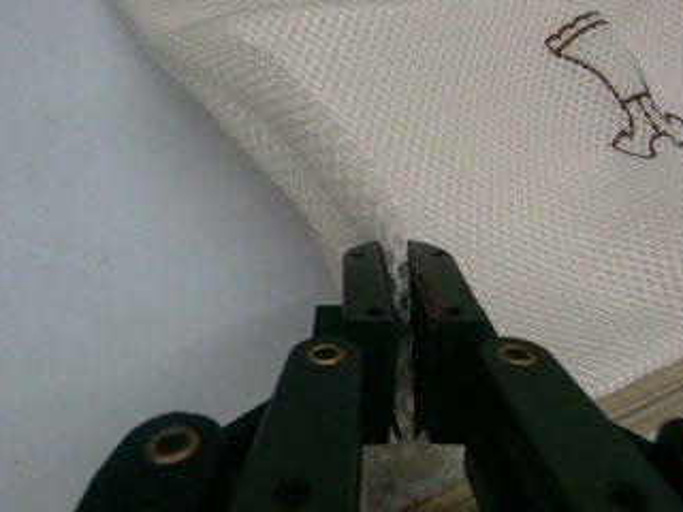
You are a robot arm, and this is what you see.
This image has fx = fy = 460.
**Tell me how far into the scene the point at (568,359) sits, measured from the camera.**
13.3cm.

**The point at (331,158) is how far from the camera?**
13.1cm.

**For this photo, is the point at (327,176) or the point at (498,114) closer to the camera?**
The point at (327,176).

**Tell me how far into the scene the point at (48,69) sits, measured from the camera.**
20.5cm.

